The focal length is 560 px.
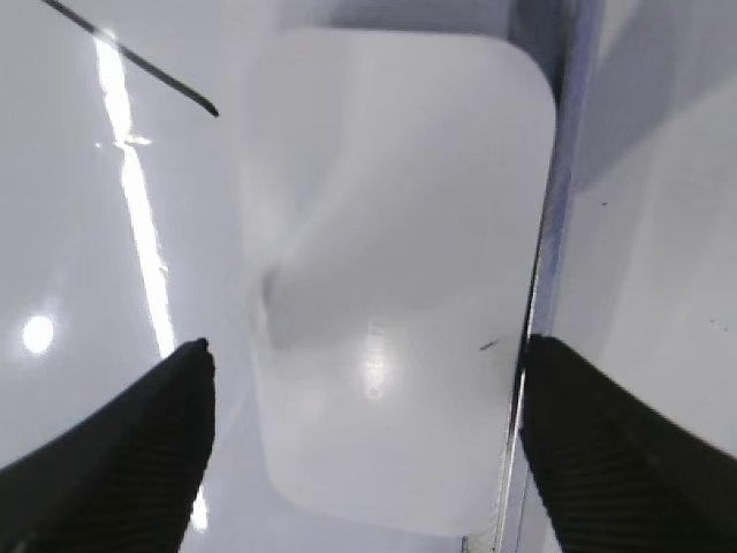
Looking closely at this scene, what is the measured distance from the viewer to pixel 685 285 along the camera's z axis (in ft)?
0.481

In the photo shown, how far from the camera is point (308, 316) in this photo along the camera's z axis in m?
0.128

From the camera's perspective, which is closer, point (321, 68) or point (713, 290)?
point (321, 68)

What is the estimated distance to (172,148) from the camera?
15.0cm

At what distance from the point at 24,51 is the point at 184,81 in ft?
0.140

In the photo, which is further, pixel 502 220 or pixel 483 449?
pixel 483 449

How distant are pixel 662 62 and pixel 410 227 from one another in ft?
0.215

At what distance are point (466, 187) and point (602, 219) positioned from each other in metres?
0.052

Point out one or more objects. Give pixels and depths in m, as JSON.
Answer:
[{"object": "eraser", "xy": [390, 265], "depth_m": 0.118}]

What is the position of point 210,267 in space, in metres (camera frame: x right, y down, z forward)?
(-0.047, 0.004, 0.167)

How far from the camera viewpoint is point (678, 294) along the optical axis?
0.486 ft

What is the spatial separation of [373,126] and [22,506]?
0.079 metres

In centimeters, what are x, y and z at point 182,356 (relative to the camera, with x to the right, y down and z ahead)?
(-3.5, 1.9, 10.6)

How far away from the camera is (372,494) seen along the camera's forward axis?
6.03 inches

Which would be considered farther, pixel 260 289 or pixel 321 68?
pixel 260 289

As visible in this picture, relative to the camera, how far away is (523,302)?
115 millimetres

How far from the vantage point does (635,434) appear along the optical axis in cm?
8.2

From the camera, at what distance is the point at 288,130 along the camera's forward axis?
112 mm
